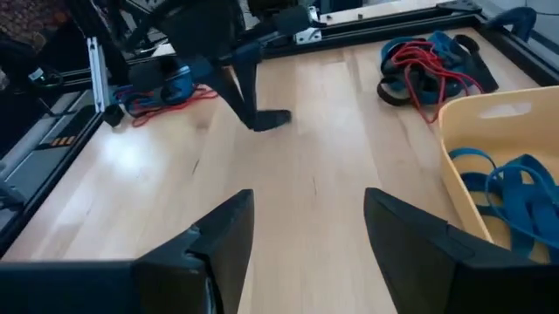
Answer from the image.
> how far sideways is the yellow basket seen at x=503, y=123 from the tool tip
From here, 8.6 inches to the right.
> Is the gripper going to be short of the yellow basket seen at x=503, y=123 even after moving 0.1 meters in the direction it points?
Yes
